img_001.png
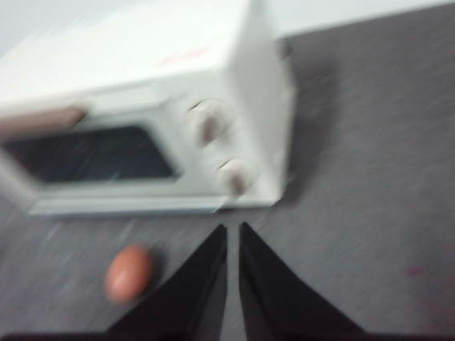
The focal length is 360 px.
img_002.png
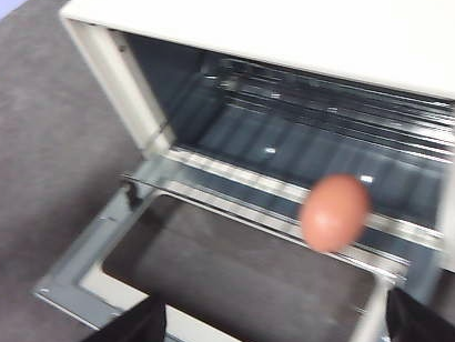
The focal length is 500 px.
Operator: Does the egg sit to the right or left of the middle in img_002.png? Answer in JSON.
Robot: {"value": "right"}
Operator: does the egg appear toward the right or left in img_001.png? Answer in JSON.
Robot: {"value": "left"}
